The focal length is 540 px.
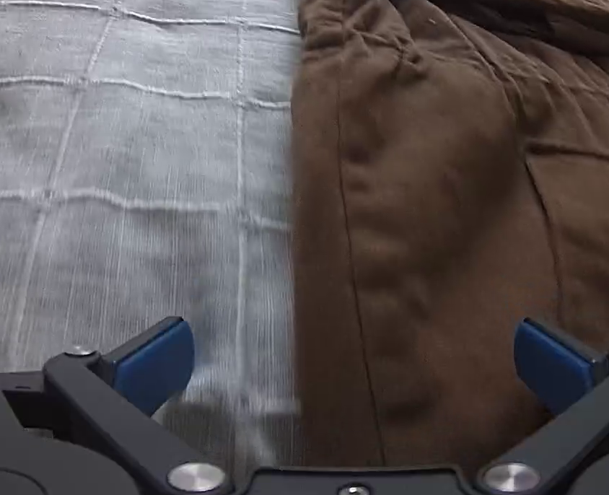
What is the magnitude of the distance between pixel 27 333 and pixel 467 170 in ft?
0.554

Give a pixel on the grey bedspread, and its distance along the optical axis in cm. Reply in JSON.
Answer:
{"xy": [25, 56], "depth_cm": 22.3}

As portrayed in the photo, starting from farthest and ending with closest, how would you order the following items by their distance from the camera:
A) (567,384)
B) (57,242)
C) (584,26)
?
(584,26), (57,242), (567,384)

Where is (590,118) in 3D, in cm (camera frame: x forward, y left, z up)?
(26.0, -15.7, 6.9)

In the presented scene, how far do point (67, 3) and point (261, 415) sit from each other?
0.241 metres

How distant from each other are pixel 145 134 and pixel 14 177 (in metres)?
0.057

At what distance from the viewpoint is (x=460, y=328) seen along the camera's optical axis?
0.558 feet

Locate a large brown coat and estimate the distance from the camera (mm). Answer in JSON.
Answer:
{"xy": [509, 114], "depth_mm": 232}

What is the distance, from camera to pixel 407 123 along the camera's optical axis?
0.694ft

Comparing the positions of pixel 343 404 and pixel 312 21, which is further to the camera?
pixel 312 21

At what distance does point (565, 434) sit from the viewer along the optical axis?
0.226 feet

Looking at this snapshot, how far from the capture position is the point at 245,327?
0.167 meters

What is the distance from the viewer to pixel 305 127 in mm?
206

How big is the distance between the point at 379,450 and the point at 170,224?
0.335 ft

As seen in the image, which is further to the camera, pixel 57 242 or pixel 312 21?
pixel 312 21

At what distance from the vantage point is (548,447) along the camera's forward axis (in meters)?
0.067

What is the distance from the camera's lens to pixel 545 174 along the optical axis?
0.217 m

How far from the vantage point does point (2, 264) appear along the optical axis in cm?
15.8

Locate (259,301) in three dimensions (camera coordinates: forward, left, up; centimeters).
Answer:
(17.4, 1.5, -1.8)
